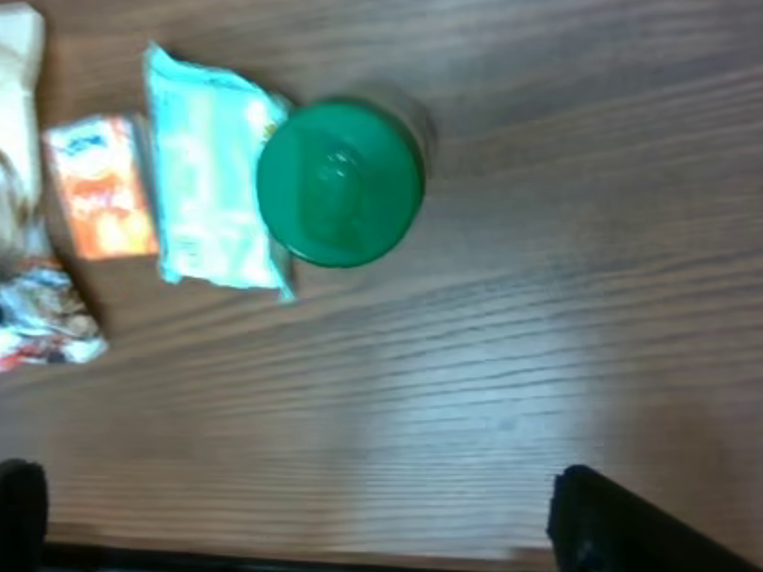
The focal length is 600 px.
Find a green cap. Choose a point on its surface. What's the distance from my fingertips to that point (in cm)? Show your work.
Where the fingertips would meet: at (301, 494), depth ~ 9.5 cm
Green cap: at (341, 154), depth ~ 22.6 cm
Forward = object depth - fingertip depth = 22.6 - 9.5 = 13.1 cm
Right of the fingertips ~ 1.5 cm
Down from the fingertips ~ -8.0 cm
Total distance = sqrt(forward**2 + right**2 + down**2) = sqrt(13.1**2 + 1.5**2 + (-8.0)**2) = 15.4 cm
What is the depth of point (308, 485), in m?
0.392
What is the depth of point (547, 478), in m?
0.344
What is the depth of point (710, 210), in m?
0.273
